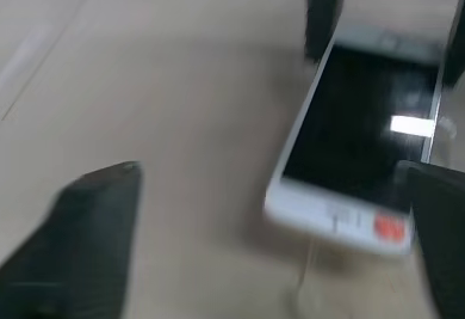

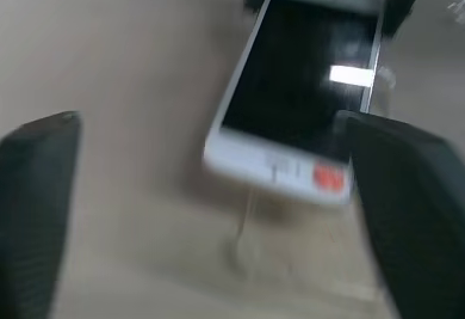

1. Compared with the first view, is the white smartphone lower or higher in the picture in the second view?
Higher
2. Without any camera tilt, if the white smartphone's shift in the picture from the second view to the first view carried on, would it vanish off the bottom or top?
Bottom
